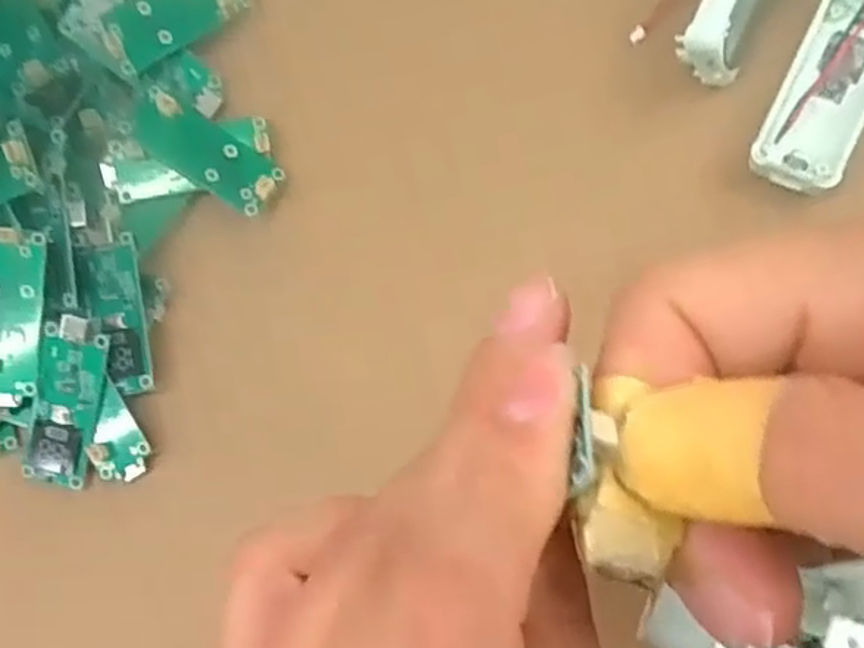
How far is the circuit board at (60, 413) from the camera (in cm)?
25.7
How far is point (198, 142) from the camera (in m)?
0.26
